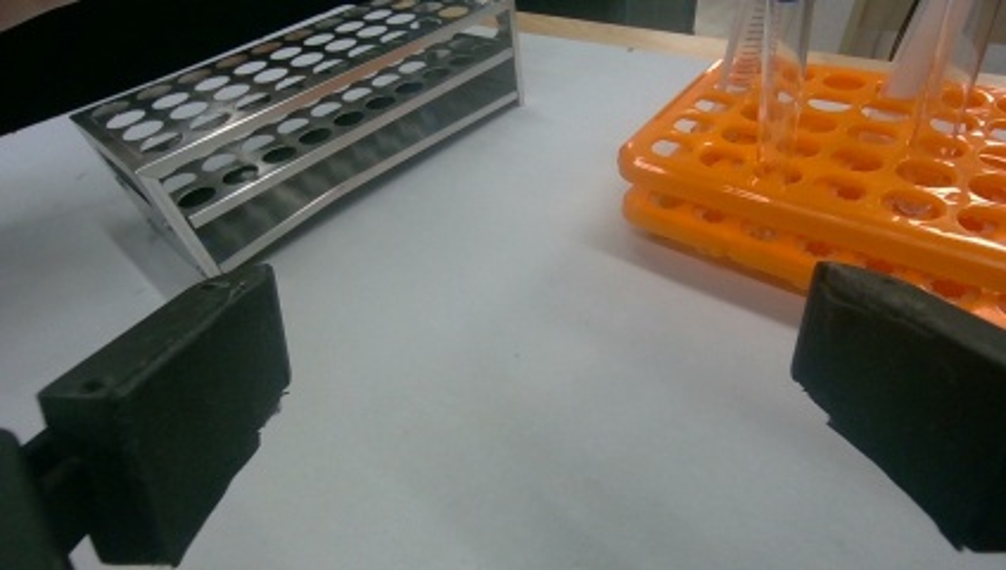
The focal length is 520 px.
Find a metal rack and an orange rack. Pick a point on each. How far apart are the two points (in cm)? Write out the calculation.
Metal rack: pixel (326, 117), depth ~ 29.7 cm
Orange rack: pixel (886, 203), depth ~ 18.5 cm
Offset in the image plane ~ 24.9 cm
Depth offset = 29.7 - 18.5 = 11.2 cm
Total distance = sqrt(offset in the image plane**2 + depth offset**2) = sqrt(24.9**2 + 11.2**2) = 27.3 cm
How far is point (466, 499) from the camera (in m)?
0.17
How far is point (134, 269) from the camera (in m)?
0.29
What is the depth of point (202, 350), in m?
0.07
